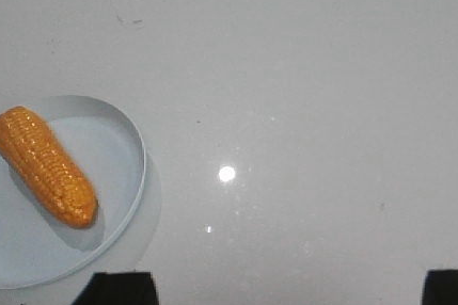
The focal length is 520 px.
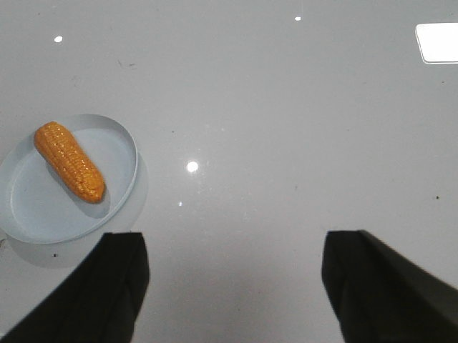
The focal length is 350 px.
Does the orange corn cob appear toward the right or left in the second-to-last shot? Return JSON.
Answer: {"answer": "left"}
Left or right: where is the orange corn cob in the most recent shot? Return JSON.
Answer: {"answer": "left"}
